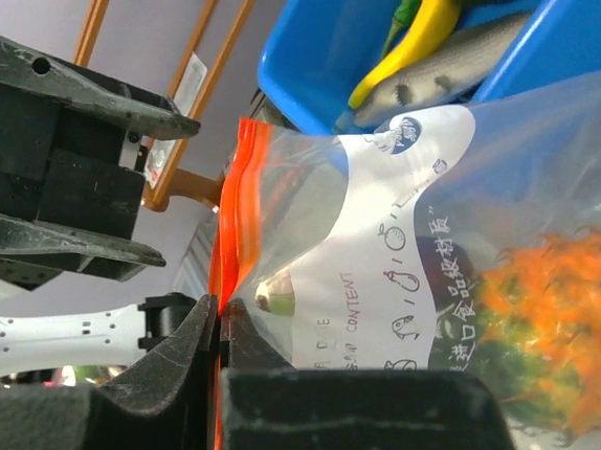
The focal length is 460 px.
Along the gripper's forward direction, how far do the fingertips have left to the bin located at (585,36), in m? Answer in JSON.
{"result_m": 0.169}
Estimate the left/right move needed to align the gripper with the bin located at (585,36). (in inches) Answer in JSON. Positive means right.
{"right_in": 7.7}
